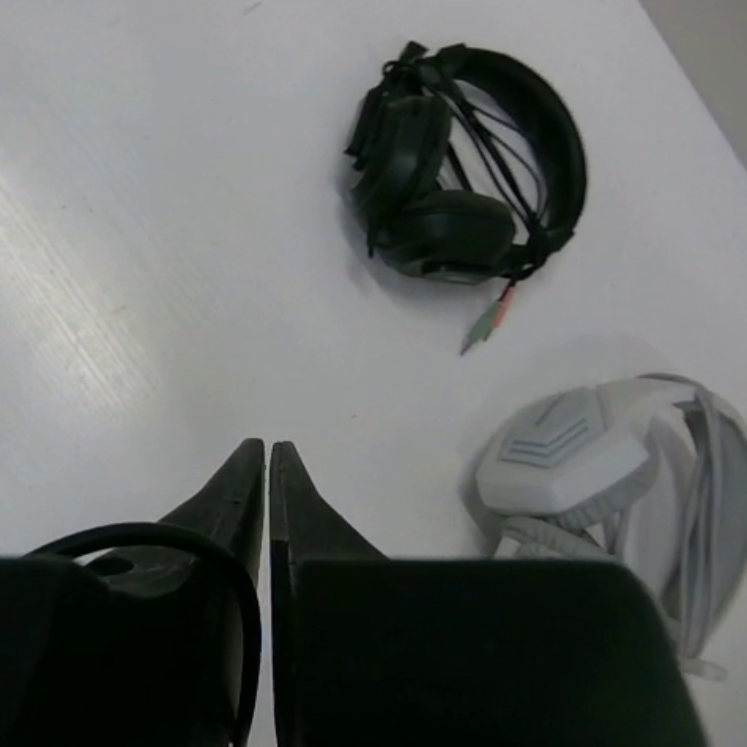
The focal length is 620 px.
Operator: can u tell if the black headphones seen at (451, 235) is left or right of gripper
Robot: Right.
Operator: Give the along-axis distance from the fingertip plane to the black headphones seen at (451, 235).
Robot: 21.9 centimeters.
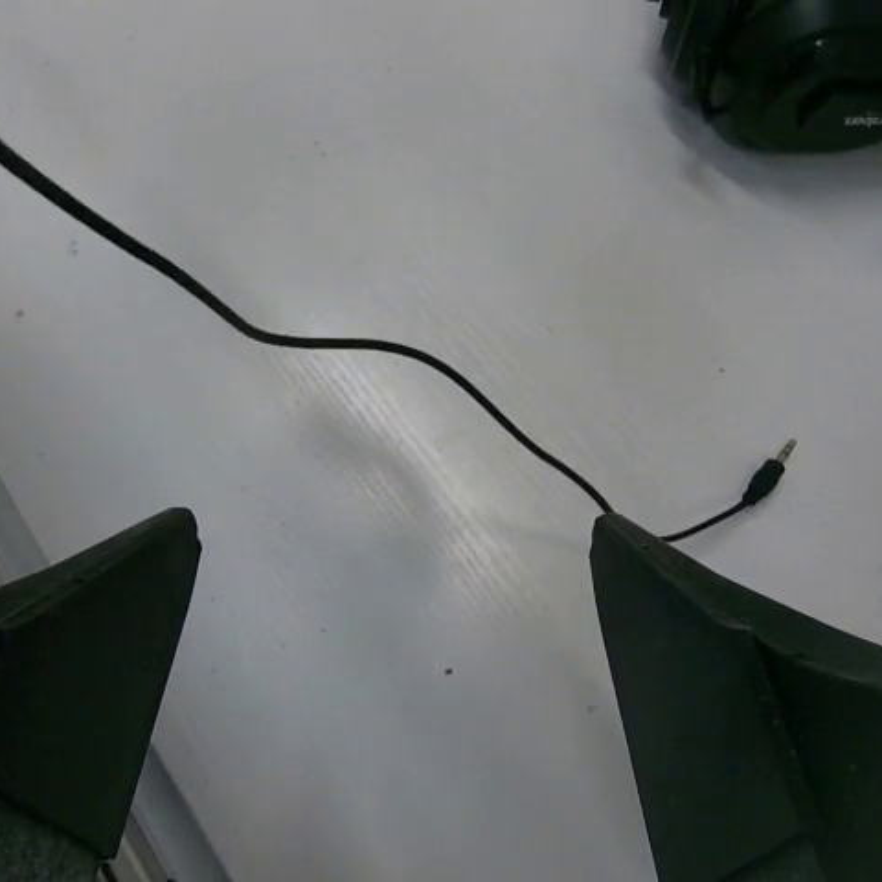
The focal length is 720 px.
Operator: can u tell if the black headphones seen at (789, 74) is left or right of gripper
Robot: Right.
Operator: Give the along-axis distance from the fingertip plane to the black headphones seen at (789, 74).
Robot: 20.0 centimeters.
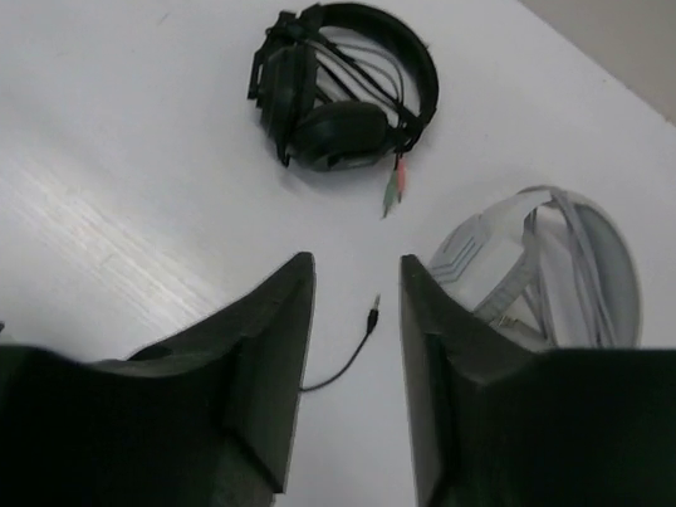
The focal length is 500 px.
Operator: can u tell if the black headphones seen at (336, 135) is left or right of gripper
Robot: Left.
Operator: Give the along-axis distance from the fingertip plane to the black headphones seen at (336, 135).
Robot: 21.6 centimeters.
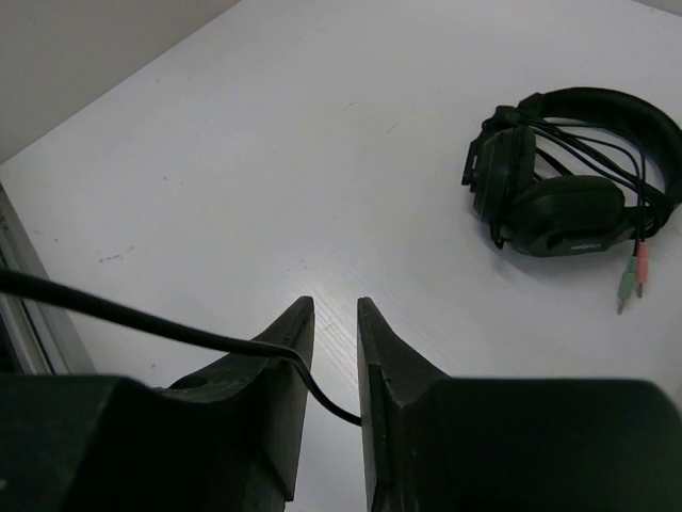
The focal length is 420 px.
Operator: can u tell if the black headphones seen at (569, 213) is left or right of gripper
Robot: Right.
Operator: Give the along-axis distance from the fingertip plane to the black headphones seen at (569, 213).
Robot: 13.5 centimeters.
